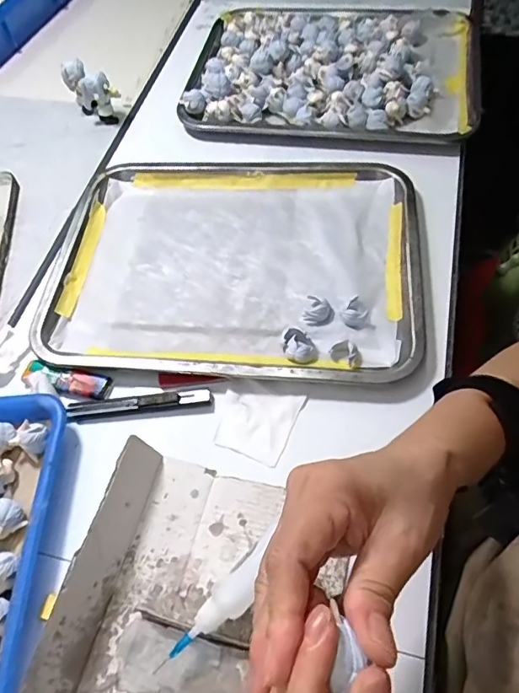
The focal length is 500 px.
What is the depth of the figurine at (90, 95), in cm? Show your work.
Opposite edges: (69, 61), (116, 124)
Actual size: about 9.7 cm
Apparent size = sqrt((116 - 69)^2 + (124 - 61)^2) = 79 px
Depth = focal length * actual size / apparent size = 500 * 9.7 / 79 = 61.4 cm
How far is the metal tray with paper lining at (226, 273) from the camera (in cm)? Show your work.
Opposite edges: (50, 273), (423, 273)
Actual size: about 36.1 cm
Apparent size = 423 - 50 = 373 px
Depth = focal length * actual size / apparent size = 500 * 36.1 / 373 = 48.4 cm
